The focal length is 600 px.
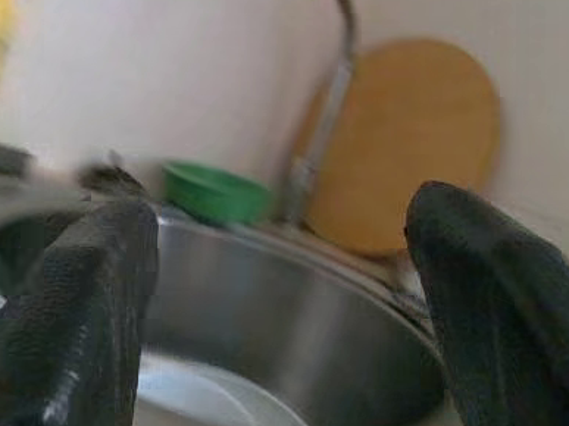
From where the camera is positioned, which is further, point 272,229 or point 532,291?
point 272,229

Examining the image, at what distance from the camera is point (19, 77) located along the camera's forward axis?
58.8cm

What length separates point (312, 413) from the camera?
0.599 meters

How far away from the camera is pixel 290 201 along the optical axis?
776 millimetres

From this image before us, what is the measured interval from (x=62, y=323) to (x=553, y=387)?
0.051 metres

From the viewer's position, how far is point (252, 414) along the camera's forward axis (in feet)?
1.860

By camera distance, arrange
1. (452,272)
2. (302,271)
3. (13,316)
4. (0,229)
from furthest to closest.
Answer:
1. (302,271)
2. (0,229)
3. (452,272)
4. (13,316)

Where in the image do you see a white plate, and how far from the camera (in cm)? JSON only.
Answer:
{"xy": [203, 400], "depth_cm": 56.2}

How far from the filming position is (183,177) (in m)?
0.659

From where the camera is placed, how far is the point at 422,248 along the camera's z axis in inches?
3.95

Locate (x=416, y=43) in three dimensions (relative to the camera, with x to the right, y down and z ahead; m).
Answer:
(0.176, -0.227, 0.798)

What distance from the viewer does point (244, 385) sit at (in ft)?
2.038

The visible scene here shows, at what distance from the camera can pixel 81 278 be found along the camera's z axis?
0.068 meters

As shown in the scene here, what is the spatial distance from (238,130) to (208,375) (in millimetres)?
339

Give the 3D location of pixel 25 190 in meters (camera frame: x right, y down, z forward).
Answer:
(-0.247, -0.021, 0.548)

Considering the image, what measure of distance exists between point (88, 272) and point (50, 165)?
0.627 m

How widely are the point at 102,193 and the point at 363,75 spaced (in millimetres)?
396

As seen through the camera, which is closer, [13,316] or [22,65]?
[13,316]
